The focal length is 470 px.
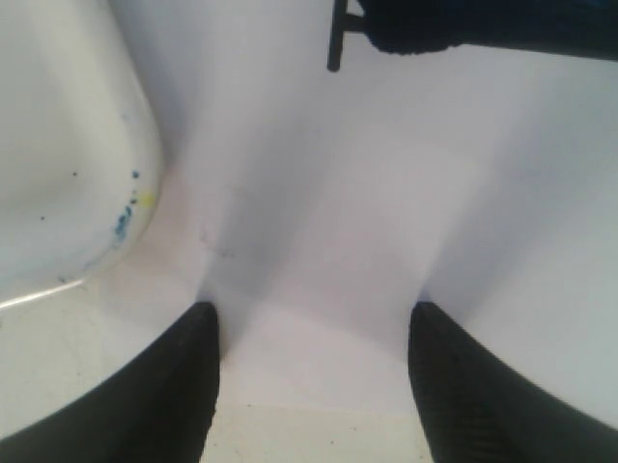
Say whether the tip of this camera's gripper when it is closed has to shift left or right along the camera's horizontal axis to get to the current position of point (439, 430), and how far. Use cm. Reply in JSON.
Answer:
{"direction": "right", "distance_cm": 2.5}

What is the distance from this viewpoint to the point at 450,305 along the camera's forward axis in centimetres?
12.0

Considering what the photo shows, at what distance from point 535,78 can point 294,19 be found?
5.4cm

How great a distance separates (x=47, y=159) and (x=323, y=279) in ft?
0.230

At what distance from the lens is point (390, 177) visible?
0.365ft

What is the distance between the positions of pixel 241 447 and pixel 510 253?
9.0 centimetres

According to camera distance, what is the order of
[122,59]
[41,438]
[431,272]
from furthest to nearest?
1. [431,272]
2. [122,59]
3. [41,438]

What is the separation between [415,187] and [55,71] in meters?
0.083

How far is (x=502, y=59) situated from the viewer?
0.338 ft

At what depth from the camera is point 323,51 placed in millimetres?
103

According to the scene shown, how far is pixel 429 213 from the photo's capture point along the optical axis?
0.114 m

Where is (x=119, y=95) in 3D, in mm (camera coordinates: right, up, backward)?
(-38, 23, -98)

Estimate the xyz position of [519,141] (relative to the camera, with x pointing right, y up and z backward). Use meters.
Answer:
(0.048, 0.016, -0.108)

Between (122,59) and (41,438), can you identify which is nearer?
(41,438)

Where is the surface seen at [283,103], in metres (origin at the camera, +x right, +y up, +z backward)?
(-0.005, 0.024, -0.107)

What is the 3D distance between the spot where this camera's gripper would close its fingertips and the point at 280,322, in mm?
10

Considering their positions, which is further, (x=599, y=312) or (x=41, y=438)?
(x=599, y=312)

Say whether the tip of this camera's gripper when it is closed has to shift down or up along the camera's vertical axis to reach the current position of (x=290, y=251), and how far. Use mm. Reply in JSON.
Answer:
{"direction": "up", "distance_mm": 22}

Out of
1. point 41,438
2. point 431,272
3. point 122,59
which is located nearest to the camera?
point 41,438

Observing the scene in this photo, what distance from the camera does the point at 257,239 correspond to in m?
0.117

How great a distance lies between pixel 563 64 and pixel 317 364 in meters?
0.092

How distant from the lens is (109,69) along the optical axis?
0.317ft

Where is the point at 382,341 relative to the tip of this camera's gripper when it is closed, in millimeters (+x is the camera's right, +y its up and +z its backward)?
(18, -3, -5)

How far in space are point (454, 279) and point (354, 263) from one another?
0.025 m

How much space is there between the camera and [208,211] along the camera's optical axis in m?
0.115

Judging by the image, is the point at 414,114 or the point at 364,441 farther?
the point at 364,441

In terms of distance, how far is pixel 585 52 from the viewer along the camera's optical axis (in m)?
0.101
